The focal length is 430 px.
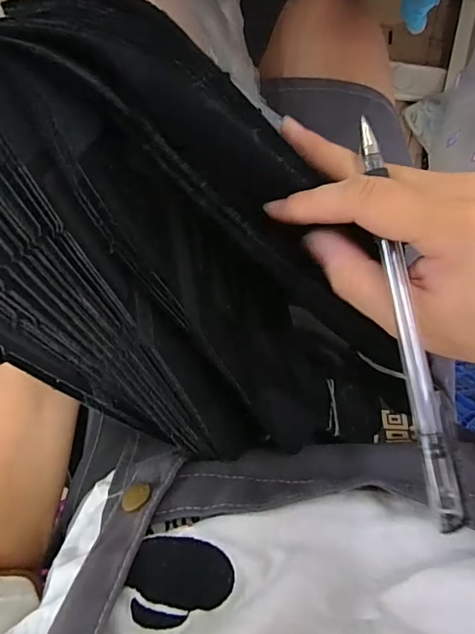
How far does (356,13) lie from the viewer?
34.0 centimetres

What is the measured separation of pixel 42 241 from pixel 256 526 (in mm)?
156

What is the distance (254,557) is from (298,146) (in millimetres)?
185

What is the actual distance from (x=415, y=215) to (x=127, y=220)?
117 millimetres

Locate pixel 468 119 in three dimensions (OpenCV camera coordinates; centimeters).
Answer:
(42.1, -36.1, 74.8)

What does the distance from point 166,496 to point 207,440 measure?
0.107 ft

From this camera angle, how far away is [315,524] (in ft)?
0.69

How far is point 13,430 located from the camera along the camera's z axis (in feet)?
0.90

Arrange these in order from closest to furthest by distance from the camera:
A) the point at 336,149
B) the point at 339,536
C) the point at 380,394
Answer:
the point at 336,149, the point at 339,536, the point at 380,394

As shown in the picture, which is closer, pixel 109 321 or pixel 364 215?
pixel 364 215

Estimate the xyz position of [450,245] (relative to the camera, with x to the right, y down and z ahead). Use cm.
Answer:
(7.6, -2.6, 15.1)

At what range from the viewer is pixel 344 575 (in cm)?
20.0

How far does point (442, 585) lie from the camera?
0.19 metres

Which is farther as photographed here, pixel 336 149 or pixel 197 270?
pixel 197 270

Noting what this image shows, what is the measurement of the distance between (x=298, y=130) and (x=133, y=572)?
0.21 metres

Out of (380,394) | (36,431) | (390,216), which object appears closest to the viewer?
(390,216)

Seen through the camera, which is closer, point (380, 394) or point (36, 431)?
point (36, 431)

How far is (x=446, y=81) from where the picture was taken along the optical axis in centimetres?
83.4

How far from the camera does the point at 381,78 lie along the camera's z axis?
0.36 metres

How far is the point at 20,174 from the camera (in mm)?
162

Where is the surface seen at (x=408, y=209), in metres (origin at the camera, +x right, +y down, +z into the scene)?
(0.062, -0.039, 0.151)

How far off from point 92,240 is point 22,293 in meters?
0.03

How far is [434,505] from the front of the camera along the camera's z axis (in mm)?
165
